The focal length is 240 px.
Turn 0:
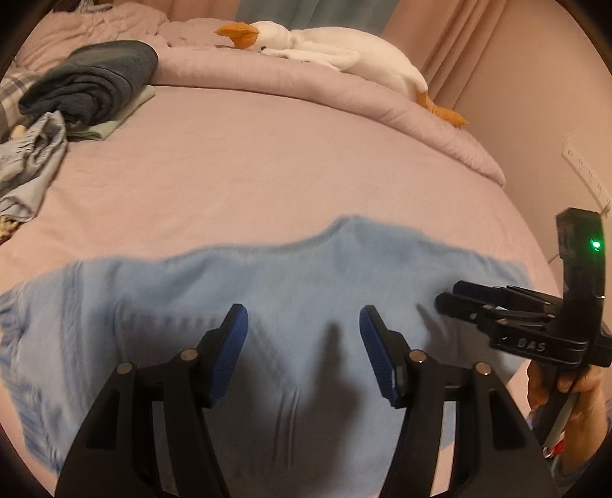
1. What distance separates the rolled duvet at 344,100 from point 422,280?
17.1 inches
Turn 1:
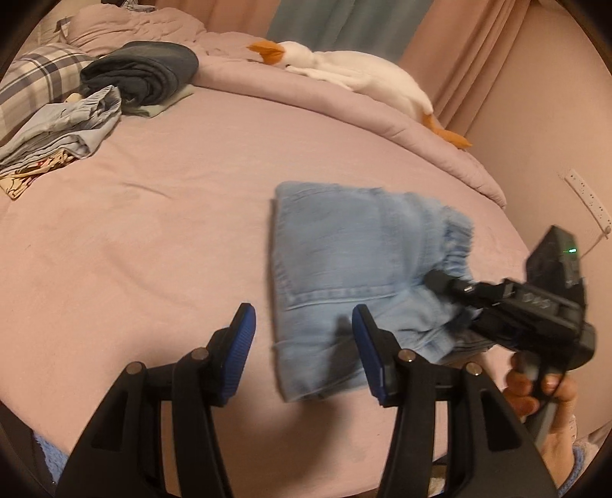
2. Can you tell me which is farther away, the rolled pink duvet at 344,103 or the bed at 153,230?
the rolled pink duvet
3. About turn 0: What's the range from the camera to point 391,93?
20.2 inches
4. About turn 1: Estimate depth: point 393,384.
2.6 inches
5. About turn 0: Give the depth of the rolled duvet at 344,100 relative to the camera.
17.4 inches
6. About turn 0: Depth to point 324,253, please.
7.0 inches
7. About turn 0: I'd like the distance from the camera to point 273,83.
15.2 inches
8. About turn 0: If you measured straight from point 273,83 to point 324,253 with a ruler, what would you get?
16.1 inches
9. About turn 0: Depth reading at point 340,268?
7.1 inches
